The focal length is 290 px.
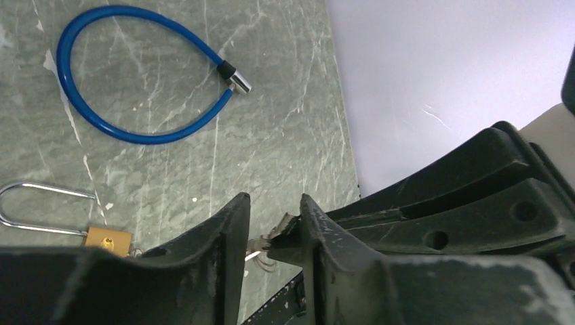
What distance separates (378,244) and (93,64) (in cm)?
36.4

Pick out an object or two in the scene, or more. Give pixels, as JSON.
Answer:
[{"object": "small silvery key", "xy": [260, 244]}]

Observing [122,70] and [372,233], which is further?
[122,70]

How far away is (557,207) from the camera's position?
10.4cm

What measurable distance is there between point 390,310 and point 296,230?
12.0 cm

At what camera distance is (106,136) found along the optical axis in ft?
1.11

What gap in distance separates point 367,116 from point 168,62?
21.55 inches

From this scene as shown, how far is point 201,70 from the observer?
1.451 feet

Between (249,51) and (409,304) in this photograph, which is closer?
(409,304)

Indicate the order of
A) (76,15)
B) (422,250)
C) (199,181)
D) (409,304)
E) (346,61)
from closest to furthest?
1. (409,304)
2. (422,250)
3. (76,15)
4. (199,181)
5. (346,61)

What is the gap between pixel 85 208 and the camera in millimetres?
320

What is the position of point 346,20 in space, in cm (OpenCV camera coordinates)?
(15.7, -37.6, 76.0)

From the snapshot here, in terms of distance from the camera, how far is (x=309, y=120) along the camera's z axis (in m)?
0.65

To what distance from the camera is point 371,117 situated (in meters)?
0.79

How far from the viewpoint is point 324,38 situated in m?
0.71

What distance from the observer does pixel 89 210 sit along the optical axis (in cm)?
32.3

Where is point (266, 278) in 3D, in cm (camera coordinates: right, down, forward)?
(-3.7, 20.5, 52.3)

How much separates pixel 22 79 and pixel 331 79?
23.41 inches
